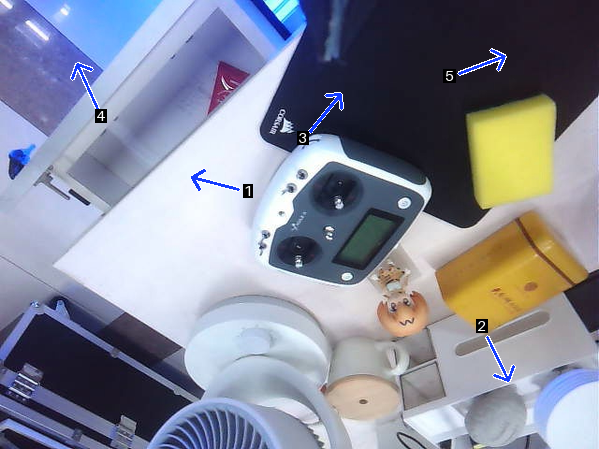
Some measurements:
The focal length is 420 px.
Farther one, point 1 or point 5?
point 1
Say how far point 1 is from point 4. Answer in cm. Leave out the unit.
93.2
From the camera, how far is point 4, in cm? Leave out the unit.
117.8
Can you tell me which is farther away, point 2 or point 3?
point 2
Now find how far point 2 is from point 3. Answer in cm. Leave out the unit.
36.7
